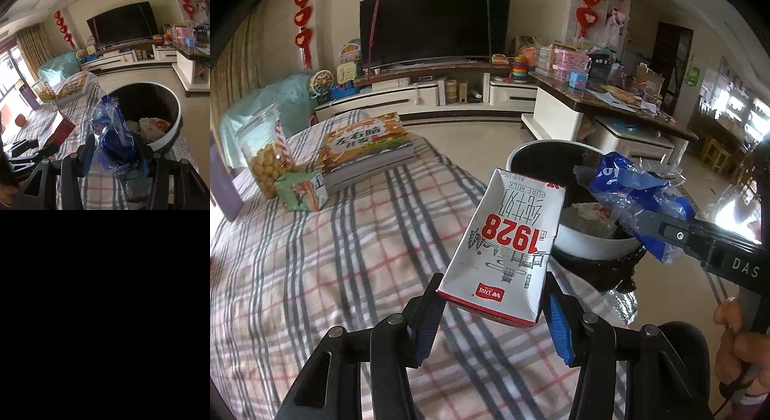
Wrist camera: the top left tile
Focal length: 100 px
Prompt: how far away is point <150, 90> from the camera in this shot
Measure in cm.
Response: 24.8 cm

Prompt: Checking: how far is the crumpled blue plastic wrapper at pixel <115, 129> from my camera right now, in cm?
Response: 9.8 cm

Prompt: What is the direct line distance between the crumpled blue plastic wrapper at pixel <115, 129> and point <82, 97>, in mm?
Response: 281 mm

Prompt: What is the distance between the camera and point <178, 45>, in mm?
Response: 674 mm

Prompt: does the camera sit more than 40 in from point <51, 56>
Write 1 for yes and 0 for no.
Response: 1

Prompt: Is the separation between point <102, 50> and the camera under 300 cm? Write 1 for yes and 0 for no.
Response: 1

